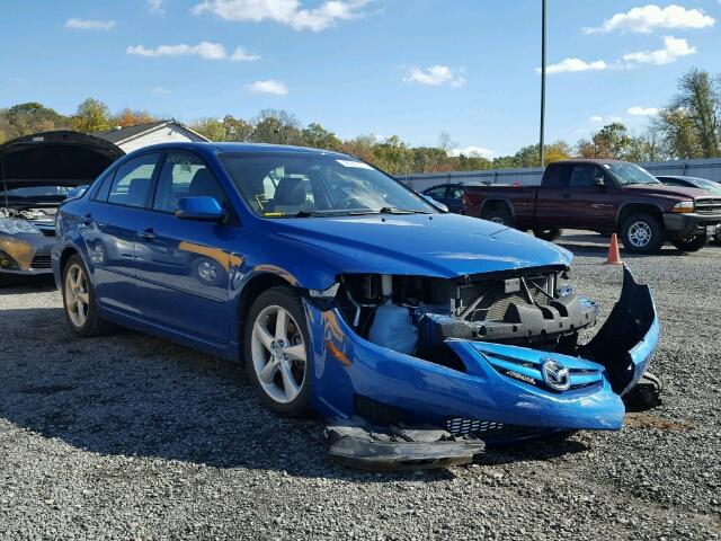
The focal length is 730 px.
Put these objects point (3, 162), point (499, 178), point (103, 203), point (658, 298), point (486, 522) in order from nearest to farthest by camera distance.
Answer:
1. point (486, 522)
2. point (103, 203)
3. point (658, 298)
4. point (3, 162)
5. point (499, 178)

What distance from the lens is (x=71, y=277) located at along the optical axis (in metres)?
6.33

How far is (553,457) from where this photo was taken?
11.6 feet

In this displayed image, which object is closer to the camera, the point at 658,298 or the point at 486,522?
the point at 486,522

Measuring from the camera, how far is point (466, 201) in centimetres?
1750

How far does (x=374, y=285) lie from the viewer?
374 centimetres

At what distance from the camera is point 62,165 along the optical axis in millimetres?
11117

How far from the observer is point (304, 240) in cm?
400

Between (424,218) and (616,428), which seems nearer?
(616,428)

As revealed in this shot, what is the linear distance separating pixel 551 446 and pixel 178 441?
190cm

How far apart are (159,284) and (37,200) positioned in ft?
21.0

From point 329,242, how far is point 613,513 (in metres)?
1.90

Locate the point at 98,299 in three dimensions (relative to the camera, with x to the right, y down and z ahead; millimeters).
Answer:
(-2103, 231, 5875)

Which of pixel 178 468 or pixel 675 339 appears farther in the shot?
pixel 675 339

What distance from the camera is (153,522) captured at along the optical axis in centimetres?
288

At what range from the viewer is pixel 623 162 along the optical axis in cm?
1531

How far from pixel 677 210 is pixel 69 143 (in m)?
10.7

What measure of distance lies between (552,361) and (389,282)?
888mm

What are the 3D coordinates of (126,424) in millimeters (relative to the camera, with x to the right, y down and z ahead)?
(-1289, 848, 4035)

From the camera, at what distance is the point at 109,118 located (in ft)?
253

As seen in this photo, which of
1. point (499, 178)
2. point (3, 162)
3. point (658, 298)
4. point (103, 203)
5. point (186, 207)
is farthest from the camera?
point (499, 178)

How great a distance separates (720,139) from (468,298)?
55.3 m

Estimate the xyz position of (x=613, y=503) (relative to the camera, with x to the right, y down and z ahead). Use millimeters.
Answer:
(1041, 958, 3012)
